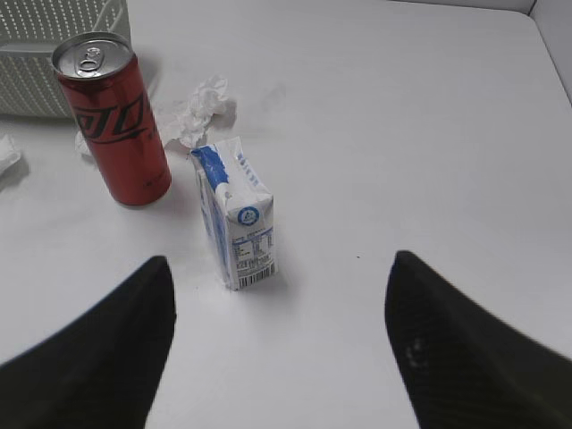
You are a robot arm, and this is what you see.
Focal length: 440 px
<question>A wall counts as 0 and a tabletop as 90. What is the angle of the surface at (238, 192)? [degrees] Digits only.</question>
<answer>83</answer>
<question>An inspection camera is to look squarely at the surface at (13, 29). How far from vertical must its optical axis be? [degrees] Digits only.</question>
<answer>84</answer>
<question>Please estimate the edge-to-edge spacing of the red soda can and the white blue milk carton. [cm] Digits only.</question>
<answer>6.1</answer>
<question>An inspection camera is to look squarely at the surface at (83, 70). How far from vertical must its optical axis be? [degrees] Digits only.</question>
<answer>4</answer>
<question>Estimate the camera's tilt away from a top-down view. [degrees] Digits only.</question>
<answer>37</answer>
